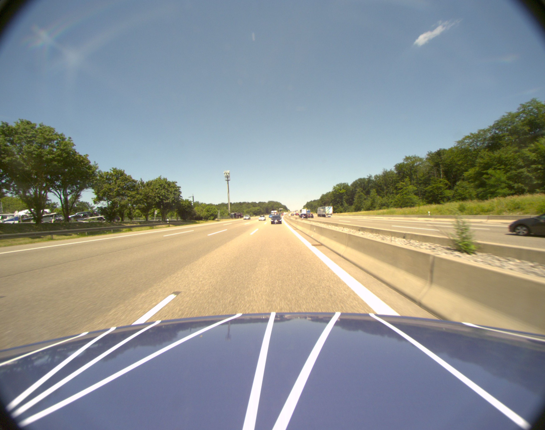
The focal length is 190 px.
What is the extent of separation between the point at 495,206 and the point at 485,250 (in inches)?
1077

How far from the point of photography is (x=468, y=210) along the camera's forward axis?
27.7m

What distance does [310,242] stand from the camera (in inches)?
431

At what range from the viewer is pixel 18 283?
507 cm

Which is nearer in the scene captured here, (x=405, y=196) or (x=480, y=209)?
(x=480, y=209)

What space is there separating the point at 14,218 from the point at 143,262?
2464 inches

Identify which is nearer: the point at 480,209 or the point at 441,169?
the point at 480,209

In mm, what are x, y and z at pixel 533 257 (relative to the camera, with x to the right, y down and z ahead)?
(8732, 1352, 6433)

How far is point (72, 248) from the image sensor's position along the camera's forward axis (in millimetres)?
11218

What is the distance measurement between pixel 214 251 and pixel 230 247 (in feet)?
3.97

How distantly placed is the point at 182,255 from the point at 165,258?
0.75 m

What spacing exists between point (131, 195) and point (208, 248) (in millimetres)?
35431

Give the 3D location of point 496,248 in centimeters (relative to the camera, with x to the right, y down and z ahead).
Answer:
(944, 133, 810)

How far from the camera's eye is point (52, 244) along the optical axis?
13014 millimetres

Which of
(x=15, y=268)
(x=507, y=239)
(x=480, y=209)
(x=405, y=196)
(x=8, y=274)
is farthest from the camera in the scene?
(x=405, y=196)

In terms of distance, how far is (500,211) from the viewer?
77.9 feet

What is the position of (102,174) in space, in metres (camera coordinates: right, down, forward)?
(-23.40, -5.79, 26.19)

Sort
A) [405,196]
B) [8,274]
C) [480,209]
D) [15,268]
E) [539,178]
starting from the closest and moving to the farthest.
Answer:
[8,274], [15,268], [480,209], [539,178], [405,196]

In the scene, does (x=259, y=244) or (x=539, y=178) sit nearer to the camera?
(x=259, y=244)

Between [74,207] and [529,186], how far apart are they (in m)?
69.5

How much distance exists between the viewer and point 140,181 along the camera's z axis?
38502 millimetres

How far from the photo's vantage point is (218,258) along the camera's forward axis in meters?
7.48

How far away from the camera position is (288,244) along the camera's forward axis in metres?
10.7
